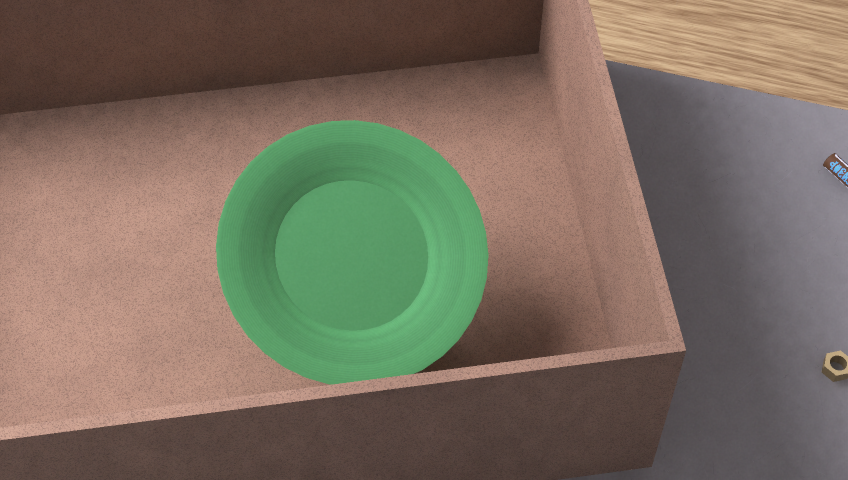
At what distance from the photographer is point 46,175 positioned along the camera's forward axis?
1200 millimetres

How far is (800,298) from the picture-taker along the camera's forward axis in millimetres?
1137

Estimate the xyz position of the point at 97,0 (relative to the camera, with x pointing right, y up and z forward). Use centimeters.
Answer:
(-25.2, 18.5, 114.1)

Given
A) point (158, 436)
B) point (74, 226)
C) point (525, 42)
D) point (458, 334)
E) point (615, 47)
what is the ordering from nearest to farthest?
point (158, 436)
point (458, 334)
point (74, 226)
point (525, 42)
point (615, 47)

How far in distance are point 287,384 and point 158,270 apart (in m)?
0.14

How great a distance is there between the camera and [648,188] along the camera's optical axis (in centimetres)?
119.5

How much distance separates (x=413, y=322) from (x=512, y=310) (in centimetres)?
12.0

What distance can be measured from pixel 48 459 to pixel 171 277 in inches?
10.13

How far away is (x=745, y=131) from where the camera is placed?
4.024 ft

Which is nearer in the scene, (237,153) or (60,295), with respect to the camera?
(60,295)

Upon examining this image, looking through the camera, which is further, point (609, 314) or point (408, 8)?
point (408, 8)

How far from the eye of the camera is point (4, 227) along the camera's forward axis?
1.17 meters

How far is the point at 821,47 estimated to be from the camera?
2294 millimetres

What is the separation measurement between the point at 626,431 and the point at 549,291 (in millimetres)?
167

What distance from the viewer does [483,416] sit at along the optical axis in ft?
3.12

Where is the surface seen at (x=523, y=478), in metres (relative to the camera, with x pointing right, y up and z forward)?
(0.070, -0.169, 1.043)

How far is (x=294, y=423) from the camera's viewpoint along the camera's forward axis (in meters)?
0.92
